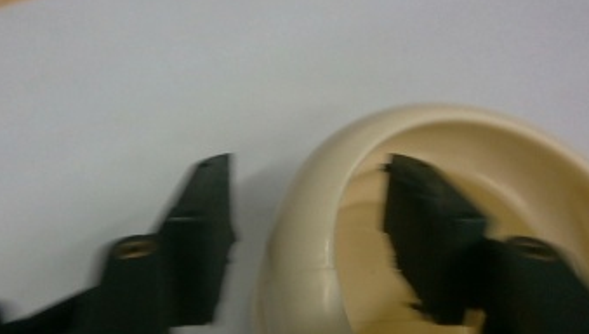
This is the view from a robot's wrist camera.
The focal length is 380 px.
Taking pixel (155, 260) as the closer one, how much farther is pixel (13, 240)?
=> roughly 3.8 inches
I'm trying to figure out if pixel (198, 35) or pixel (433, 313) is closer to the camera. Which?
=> pixel (433, 313)
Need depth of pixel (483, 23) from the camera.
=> roughly 11.0 inches
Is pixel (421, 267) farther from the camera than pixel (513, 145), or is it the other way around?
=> pixel (513, 145)
